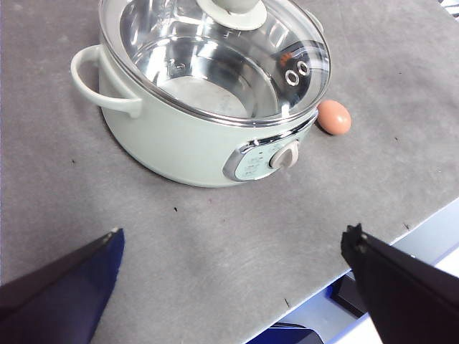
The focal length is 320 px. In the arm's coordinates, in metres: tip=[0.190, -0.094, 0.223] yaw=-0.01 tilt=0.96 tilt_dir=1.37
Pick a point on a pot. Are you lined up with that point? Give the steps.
Pot: at (209, 94)
Spot straight below the gripper: (174, 323)
Gap right in the picture ≈ 0.019 m
Gap up in the picture ≈ 0.293 m
Picture right, in the arm's axes = (cos(yaw), sin(yaw)) = (cos(-0.01), sin(-0.01)) = (1.000, -0.010)
Picture up, in the arm's axes = (-sin(yaw), cos(yaw)) = (0.010, 1.000)
Move = gap right × picture right + gap up × picture up = 0.019 × (1.000, -0.010) + 0.293 × (0.010, 1.000) = (0.022, 0.293) m
Goal = tip + move = (0.190, -0.094) + (0.022, 0.293) = (0.212, 0.199) m
Length of the move = √(0.022² + 0.293²) = 0.294 m
Lined up (within 0.02 m)? 0.294 ≥ 0.02, so no
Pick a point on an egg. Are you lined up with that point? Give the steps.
Egg: at (333, 118)
Spot straight below the gripper: (174, 323)
Gap right in the picture ≈ 0.207 m
Gap up in the picture ≈ 0.285 m
Picture right, in the arm's axes = (cos(yaw), sin(yaw)) = (cos(-0.01), sin(-0.01)) = (1.000, -0.010)
Picture up, in the arm's axes = (-sin(yaw), cos(yaw)) = (0.010, 1.000)
Move = gap right × picture right + gap up × picture up = 0.207 × (1.000, -0.010) + 0.285 × (0.010, 1.000) = (0.210, 0.283) m
Goal = tip + move = (0.190, -0.094) + (0.210, 0.283) = (0.400, 0.189) m
Length of the move = √(0.210² + 0.283²) = 0.352 m
Lined up (within 0.02 m)? 0.352 ≥ 0.02, so no
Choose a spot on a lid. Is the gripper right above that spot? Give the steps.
Lid: at (260, 77)
Spot straight below the gripper: (174, 323)
Gap right in the picture ≈ 0.082 m
Gap up in the picture ≈ 0.306 m
Picture right, in the arm's axes = (cos(yaw), sin(yaw)) = (cos(-0.01), sin(-0.01)) = (1.000, -0.010)
Picture up, in the arm's axes = (-sin(yaw), cos(yaw)) = (0.010, 1.000)
Move = gap right × picture right + gap up × picture up = 0.082 × (1.000, -0.010) + 0.306 × (0.010, 1.000) = (0.085, 0.305) m
Goal = tip + move = (0.190, -0.094) + (0.085, 0.305) = (0.275, 0.211) m
Length of the move = √(0.085² + 0.305²) = 0.317 m
Lined up (within 0.02 m)? 0.317 ≥ 0.02, so no
